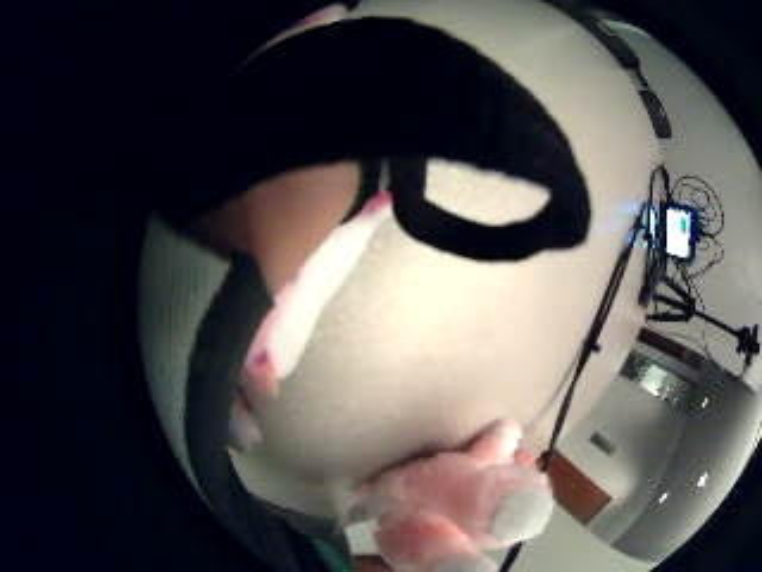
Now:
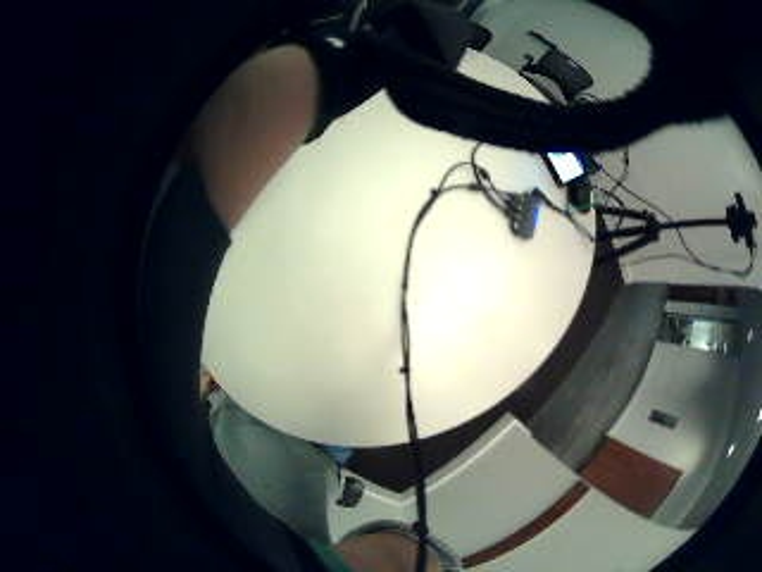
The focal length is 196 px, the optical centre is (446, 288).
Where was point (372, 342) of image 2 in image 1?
[523, 434]
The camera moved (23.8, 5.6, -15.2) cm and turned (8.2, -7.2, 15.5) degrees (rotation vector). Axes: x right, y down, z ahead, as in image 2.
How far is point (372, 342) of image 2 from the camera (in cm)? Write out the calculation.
Match in image 1: (523, 434)
Lens distortion: too large to triangulate
Estimated depth ≈ 26.5 cm
